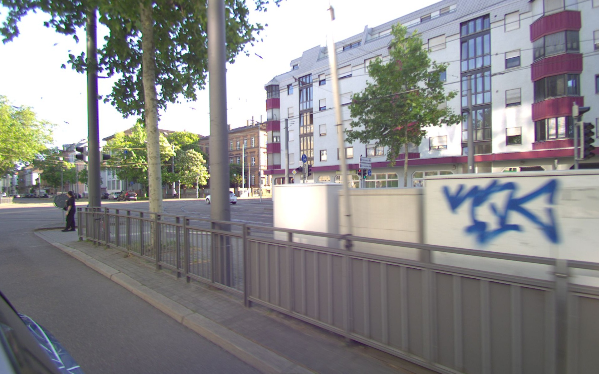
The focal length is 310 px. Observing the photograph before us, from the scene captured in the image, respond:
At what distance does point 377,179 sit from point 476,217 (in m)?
28.9

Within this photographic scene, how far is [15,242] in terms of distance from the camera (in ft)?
36.5

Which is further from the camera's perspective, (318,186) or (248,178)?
(248,178)

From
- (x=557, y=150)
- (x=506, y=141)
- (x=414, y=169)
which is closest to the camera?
(x=557, y=150)

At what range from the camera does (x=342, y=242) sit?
9.80 m

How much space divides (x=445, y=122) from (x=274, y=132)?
25.0 metres

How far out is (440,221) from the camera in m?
2.32

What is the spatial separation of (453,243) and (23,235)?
16552mm

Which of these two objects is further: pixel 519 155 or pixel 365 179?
pixel 365 179

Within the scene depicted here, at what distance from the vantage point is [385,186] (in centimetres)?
3007

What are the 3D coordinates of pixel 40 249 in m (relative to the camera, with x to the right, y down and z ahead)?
(-7.86, 1.89, 9.59)

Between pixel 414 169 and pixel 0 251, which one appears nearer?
pixel 0 251

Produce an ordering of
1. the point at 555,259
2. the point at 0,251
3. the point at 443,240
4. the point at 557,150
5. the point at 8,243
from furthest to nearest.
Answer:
1. the point at 557,150
2. the point at 8,243
3. the point at 0,251
4. the point at 443,240
5. the point at 555,259

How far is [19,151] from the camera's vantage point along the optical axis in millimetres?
52297

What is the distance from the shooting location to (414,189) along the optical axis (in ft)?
91.0

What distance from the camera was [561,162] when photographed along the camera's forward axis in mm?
20986

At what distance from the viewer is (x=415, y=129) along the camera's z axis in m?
16.6

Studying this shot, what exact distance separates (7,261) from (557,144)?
91.9ft

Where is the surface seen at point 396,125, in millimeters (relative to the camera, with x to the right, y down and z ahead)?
(5923, -3474, 18231)

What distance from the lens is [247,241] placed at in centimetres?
964

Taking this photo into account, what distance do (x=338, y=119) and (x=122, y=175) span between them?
2749 inches

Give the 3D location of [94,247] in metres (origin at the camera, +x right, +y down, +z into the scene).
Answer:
(-4.98, 1.50, 7.76)

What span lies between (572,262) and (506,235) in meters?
0.34
